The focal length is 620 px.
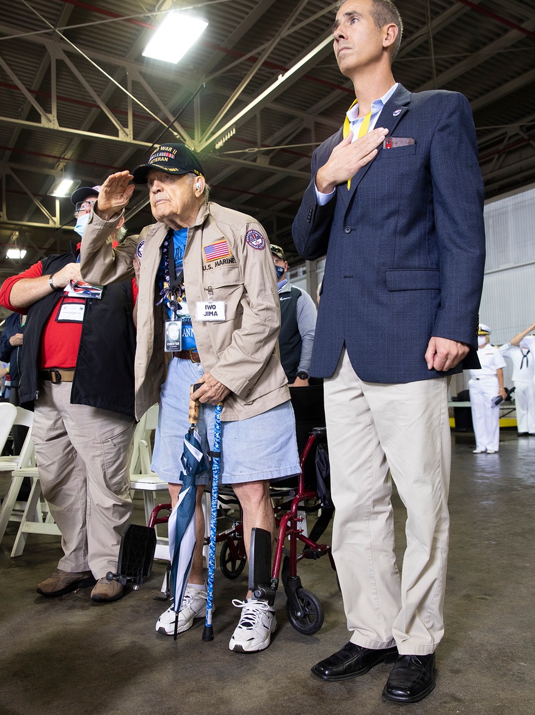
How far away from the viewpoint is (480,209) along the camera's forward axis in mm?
1688

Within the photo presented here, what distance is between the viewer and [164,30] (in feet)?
21.8

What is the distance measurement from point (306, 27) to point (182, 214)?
640cm

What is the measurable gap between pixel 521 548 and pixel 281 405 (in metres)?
1.86

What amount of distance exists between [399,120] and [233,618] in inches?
73.9

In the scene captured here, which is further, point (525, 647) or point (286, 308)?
point (286, 308)

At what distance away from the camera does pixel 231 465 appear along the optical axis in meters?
2.25

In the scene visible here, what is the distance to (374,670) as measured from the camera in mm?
1882

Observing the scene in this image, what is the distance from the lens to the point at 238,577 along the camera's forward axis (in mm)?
3005

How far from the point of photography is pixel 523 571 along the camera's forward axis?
9.58 ft

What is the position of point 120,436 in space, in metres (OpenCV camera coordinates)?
(-0.69, 0.37, 2.88)

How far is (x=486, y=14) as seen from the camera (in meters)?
7.36

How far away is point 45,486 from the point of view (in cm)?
290

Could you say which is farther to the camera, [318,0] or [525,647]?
[318,0]

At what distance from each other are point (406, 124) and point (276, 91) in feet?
21.9

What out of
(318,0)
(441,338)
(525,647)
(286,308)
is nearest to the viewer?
(441,338)

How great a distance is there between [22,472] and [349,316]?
8.53 feet

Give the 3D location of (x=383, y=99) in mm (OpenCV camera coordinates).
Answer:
(350, -775, 1841)

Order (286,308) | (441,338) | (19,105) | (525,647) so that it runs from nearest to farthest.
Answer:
(441,338), (525,647), (286,308), (19,105)

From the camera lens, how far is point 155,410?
4.44 m

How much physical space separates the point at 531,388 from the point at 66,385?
9.91 meters

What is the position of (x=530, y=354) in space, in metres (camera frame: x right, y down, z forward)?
(4.64, -0.05, 10.97)

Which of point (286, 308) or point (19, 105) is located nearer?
point (286, 308)
